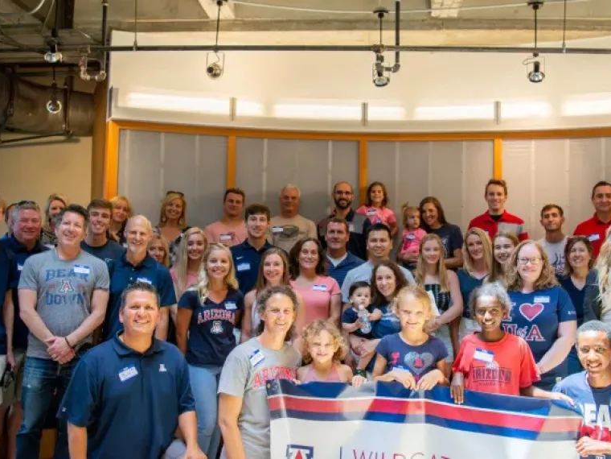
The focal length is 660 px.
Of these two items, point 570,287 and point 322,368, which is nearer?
point 322,368

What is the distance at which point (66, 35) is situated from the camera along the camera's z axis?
7.52 m

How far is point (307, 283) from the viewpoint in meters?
4.55

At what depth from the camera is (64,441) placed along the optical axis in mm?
3441

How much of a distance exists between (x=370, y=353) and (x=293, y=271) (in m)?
0.97

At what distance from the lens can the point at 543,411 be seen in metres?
3.05

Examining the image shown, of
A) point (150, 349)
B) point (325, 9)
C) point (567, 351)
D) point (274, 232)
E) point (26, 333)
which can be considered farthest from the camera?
point (325, 9)

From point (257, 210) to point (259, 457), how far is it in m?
2.44

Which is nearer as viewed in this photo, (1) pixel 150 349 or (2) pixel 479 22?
(1) pixel 150 349

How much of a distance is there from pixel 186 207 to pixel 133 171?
44.3 inches

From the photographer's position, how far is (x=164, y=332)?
420cm

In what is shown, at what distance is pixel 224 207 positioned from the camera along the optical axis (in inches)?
255

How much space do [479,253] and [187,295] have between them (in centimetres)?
210

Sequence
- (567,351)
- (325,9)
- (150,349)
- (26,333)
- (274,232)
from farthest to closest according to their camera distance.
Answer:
(325,9)
(274,232)
(26,333)
(567,351)
(150,349)

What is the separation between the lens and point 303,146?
25.0 feet

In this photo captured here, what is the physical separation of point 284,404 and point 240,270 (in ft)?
6.65

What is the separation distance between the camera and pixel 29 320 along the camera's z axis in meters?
3.95

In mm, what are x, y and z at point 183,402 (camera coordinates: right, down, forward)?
(-567, 804, 3112)

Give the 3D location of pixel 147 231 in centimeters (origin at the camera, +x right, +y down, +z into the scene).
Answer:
(-101, 1, 429)

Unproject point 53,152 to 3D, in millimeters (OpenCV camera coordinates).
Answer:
(-3428, -1045, 9149)

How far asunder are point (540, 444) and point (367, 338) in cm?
139

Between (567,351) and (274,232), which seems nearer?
(567,351)

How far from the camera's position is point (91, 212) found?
15.0 ft
